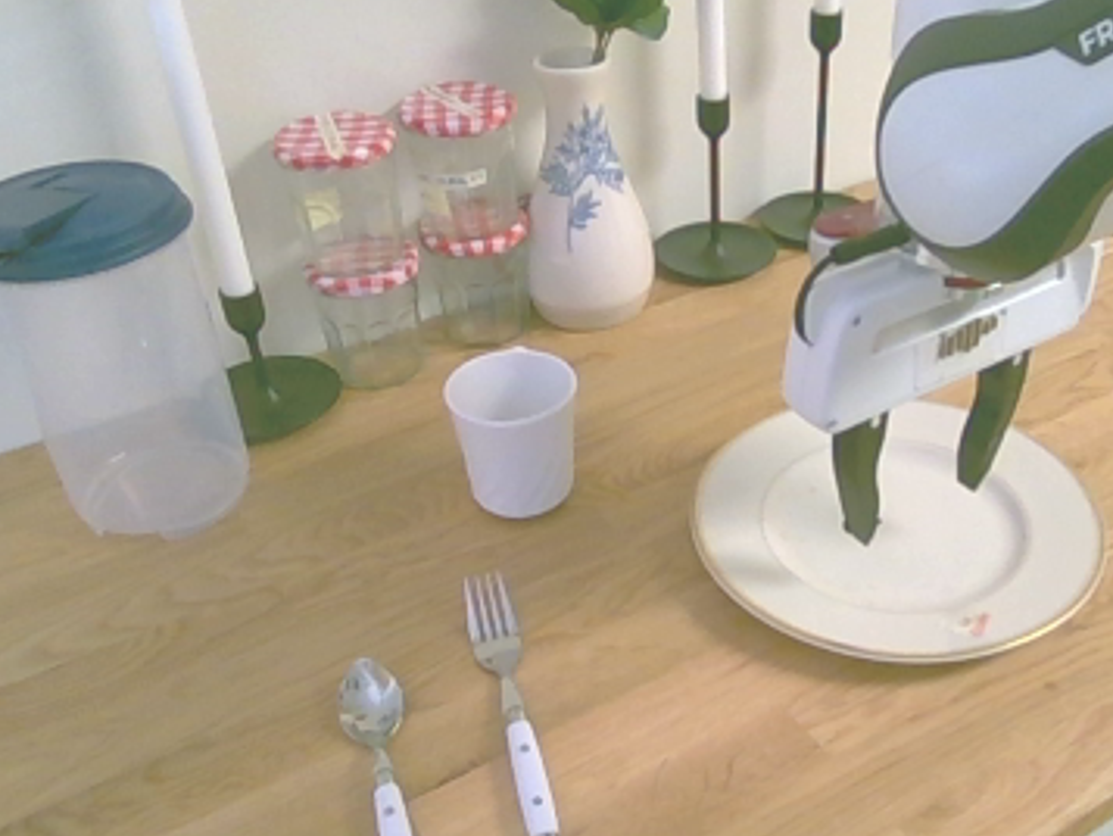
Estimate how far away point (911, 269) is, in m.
0.59
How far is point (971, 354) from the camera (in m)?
0.65
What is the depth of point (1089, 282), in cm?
67.0
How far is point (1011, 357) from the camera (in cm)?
68.0
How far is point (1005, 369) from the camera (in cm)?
68.3
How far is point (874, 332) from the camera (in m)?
0.60
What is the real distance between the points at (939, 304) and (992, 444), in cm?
13.1
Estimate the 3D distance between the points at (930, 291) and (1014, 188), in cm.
17.6
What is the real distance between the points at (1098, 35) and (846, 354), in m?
0.22
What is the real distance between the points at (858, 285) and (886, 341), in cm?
3.9
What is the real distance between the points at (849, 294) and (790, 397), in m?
0.06
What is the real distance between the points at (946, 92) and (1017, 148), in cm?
3.4
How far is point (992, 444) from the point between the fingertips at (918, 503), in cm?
5.5
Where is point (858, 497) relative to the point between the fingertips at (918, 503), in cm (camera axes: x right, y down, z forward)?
-4.1, -0.5, -4.5
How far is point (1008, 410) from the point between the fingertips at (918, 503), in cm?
7.5
